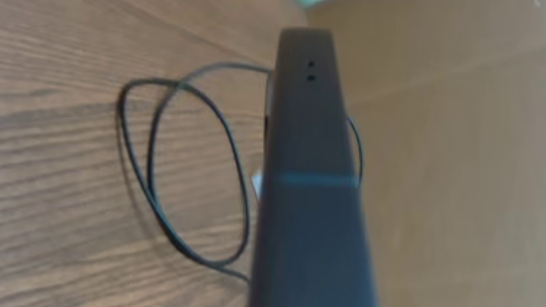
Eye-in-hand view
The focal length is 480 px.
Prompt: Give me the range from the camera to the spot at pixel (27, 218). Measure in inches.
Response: 11 inches.

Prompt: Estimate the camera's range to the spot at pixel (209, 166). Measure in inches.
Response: 20 inches.

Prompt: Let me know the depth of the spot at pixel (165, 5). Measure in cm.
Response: 50 centimeters.

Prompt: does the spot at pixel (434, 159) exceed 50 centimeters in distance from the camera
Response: Yes.

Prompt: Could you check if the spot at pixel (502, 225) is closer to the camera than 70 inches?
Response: Yes.

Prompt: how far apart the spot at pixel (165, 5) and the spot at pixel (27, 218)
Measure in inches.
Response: 11 inches.

